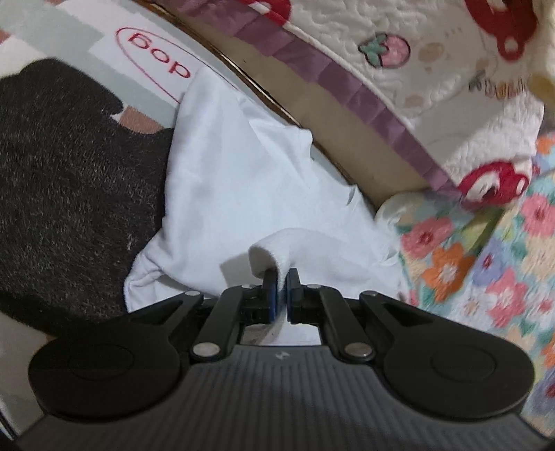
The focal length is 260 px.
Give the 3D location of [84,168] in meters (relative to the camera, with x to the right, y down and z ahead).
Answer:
(-0.117, -0.027, 0.120)

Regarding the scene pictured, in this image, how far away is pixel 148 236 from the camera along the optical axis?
0.471 ft

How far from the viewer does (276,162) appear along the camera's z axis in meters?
0.289

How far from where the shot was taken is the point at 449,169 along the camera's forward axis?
45.2 centimetres

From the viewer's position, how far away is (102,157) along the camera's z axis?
13.2 centimetres

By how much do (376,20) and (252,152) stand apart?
24.6 cm

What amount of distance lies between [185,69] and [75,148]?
0.159m

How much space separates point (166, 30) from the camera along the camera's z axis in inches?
8.70

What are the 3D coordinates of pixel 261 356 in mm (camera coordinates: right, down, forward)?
(-5, 36, 59)

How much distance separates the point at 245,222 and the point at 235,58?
9.50 inches

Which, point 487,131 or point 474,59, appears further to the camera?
point 487,131

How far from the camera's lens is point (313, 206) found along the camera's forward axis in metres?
0.325

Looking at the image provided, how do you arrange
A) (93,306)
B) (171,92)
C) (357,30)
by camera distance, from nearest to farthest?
1. (93,306)
2. (171,92)
3. (357,30)

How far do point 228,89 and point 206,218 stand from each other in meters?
0.117

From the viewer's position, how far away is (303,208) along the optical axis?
30.2cm

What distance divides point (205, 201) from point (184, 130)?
5.5 cm

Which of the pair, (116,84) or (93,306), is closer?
(93,306)

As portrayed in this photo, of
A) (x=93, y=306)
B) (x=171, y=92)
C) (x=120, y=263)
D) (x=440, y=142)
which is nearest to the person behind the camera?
(x=93, y=306)

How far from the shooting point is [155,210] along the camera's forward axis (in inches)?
6.07

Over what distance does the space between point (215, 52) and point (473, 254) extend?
2.597 ft

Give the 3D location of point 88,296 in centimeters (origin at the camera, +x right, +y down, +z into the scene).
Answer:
(-9.8, 4.2, 10.1)

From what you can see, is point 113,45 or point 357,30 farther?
point 357,30

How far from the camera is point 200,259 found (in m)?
0.159
